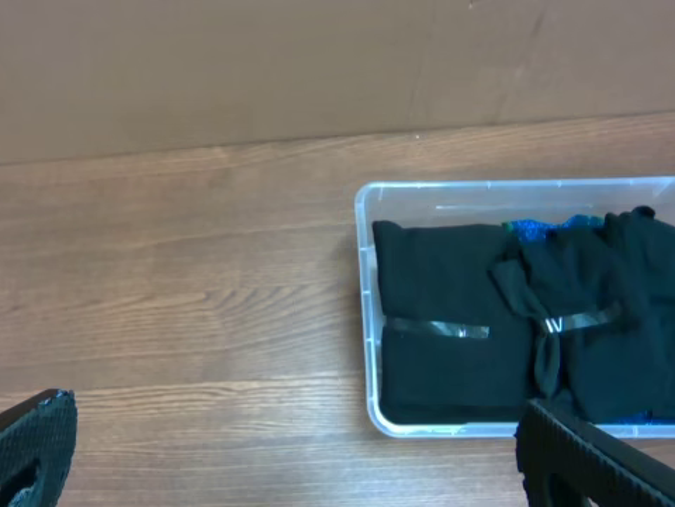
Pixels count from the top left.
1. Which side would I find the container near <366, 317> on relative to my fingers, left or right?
Right
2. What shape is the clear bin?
Rectangular with rounded corners
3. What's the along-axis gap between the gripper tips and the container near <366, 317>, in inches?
12.6 inches
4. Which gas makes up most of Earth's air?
Nitrogen
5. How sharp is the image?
Slightly soft
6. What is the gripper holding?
Nothing
